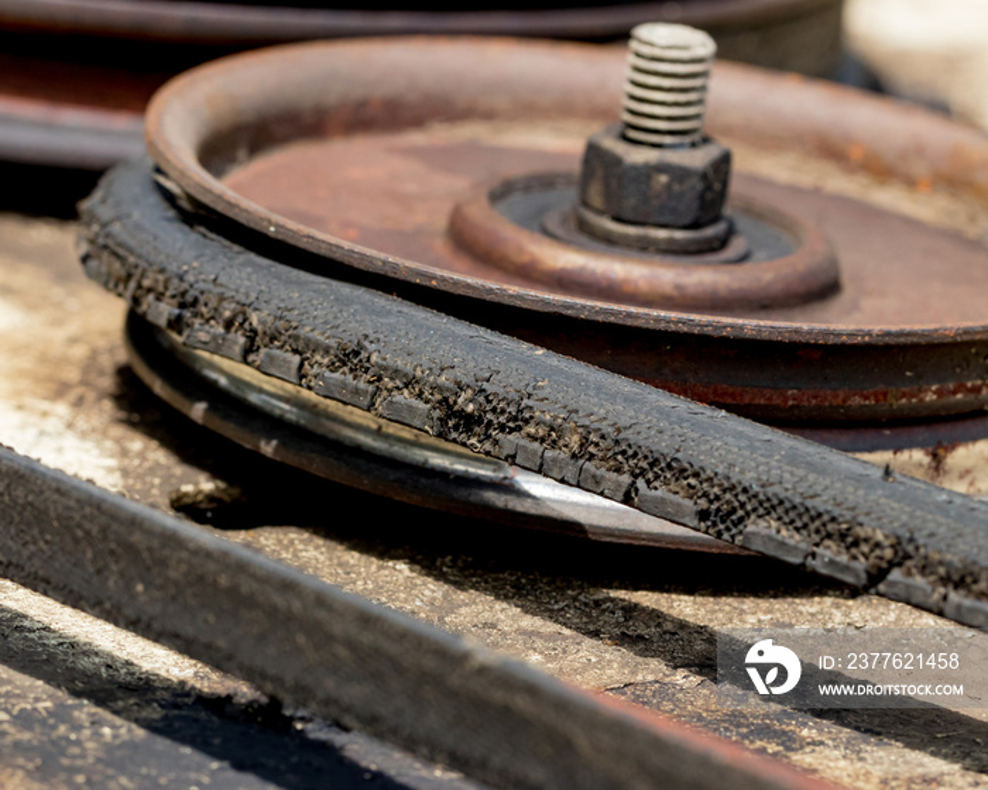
the threaded bolt seen at (666, 83) breadth: 0.9 cm
est. length of the hex nut seen at (655, 181): 1.6 cm
camera depth of the hex nut seen at (655, 181): 21.7 cm
